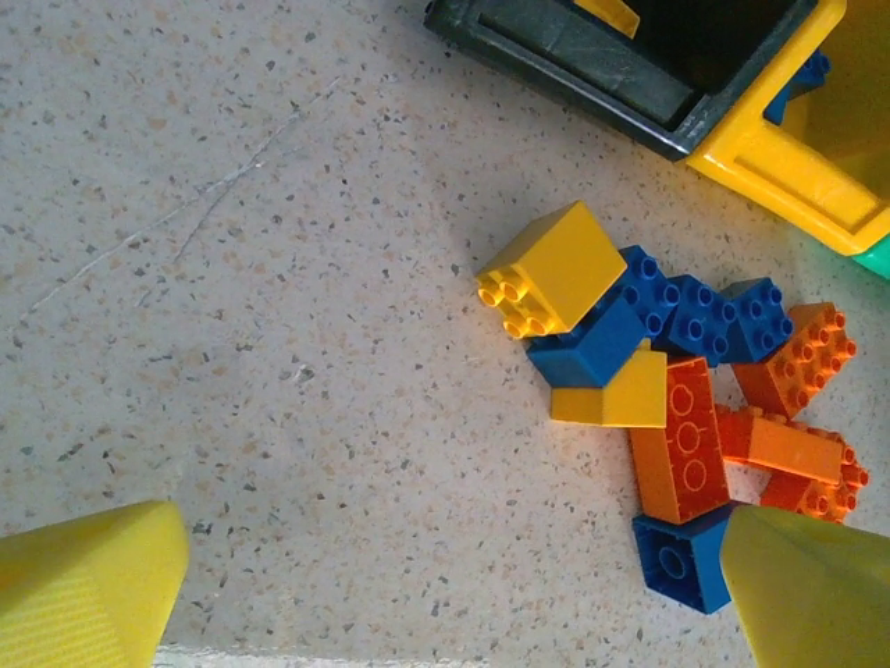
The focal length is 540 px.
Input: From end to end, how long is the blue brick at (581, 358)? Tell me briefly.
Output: Maybe 0.041 m.
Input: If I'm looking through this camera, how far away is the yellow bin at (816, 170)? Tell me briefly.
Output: Maybe 0.234 m.
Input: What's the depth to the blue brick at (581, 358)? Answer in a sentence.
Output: It's about 0.191 m away.
